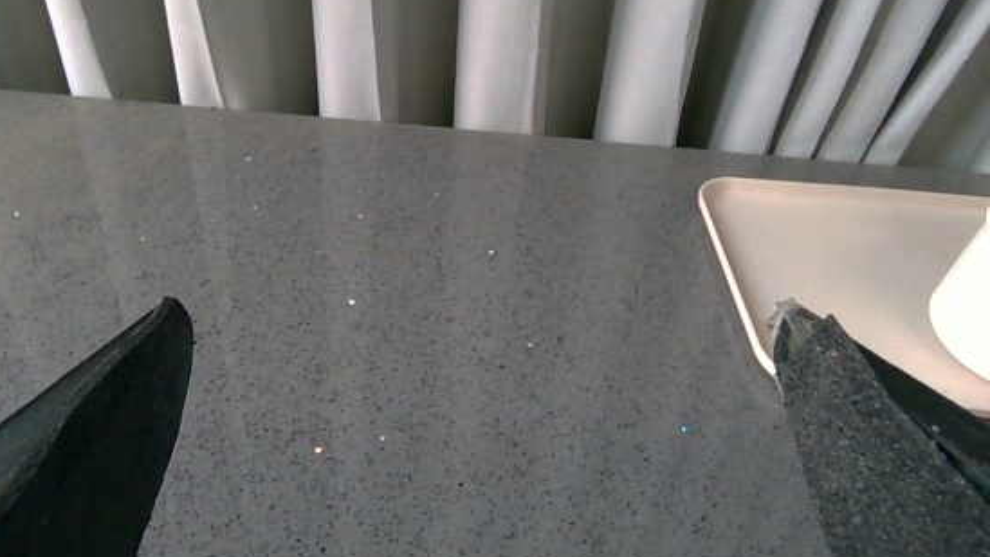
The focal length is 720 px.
On which side, left or right, of the fingers is the mug at <969, 307>?

Right.

Give the along-axis distance from the fingertip plane to the mug at <969, 307>. [m]

0.23 meters.

